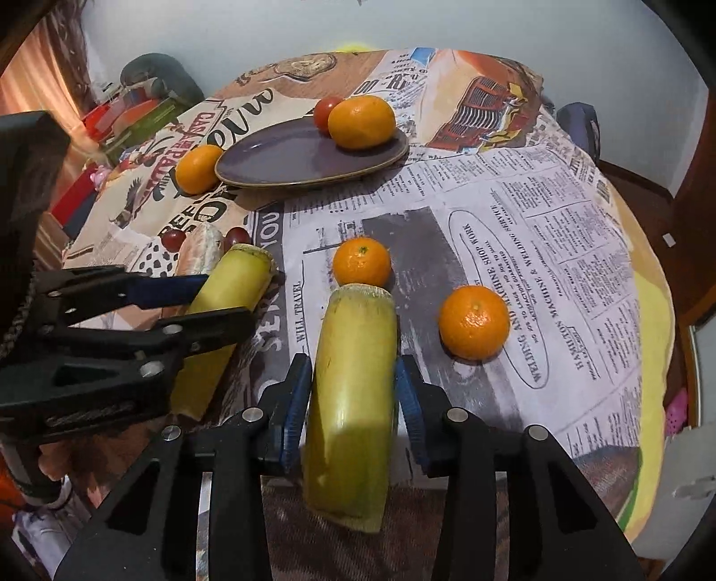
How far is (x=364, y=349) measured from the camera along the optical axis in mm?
116

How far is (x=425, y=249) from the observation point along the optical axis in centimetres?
17.6

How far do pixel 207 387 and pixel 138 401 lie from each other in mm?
65

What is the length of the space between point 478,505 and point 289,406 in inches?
2.50

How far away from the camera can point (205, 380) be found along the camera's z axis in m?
0.125

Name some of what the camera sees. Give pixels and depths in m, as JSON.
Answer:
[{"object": "tablecloth", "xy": [559, 250], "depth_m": 0.154}]

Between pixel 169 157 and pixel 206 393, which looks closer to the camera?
pixel 206 393

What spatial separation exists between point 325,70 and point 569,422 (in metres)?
0.617

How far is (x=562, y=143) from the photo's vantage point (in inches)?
8.79

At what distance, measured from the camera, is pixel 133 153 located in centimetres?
31.9

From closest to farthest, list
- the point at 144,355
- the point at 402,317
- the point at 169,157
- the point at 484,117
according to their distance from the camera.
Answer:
the point at 144,355 < the point at 402,317 < the point at 484,117 < the point at 169,157

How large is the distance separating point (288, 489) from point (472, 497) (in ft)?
0.316

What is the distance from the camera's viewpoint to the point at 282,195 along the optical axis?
227mm

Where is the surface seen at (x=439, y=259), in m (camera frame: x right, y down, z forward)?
(0.057, -0.023, 0.170)

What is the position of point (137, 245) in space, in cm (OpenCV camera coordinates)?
(-24.2, -5.8, 24.2)

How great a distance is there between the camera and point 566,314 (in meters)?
0.130

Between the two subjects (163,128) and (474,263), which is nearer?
(474,263)

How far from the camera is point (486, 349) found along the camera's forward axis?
118 millimetres
